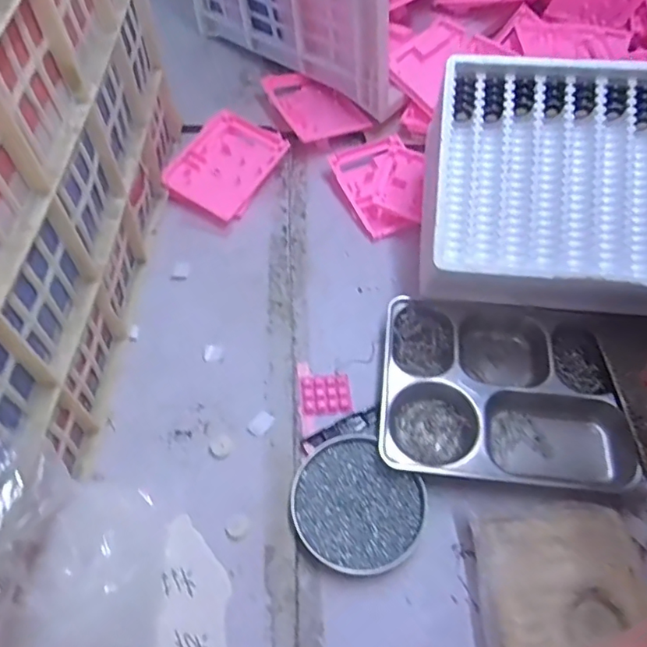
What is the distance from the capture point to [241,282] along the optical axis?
72.1cm

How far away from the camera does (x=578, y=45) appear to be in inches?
37.02

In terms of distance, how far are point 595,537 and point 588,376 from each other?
7.47 inches

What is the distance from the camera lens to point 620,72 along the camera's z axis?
1.953 feet

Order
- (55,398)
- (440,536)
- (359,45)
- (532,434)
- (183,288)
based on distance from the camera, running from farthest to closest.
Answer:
(359,45) → (183,288) → (532,434) → (440,536) → (55,398)

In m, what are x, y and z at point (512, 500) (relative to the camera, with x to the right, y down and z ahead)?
(0.195, 0.182, 0.549)

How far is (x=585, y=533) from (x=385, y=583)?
0.205 meters

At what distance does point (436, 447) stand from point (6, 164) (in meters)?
0.491

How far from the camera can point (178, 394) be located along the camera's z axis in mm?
633

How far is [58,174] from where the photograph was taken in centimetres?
47.0

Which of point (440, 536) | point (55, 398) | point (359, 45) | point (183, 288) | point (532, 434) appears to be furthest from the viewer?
point (359, 45)

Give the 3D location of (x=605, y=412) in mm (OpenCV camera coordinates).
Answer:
(320, 102, 606)

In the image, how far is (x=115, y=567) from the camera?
465 mm

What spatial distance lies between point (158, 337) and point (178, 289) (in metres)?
0.076

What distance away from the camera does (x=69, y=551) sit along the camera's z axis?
459mm

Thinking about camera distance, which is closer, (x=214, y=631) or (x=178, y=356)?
(x=214, y=631)

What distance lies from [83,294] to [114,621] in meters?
0.302

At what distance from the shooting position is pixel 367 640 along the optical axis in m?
0.507

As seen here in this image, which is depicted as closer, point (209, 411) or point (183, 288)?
point (209, 411)

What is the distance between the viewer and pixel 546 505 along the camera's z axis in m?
0.547

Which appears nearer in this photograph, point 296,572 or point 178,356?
point 296,572

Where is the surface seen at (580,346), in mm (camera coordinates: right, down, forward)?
(317, 28, 657)

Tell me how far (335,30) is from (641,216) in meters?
0.507
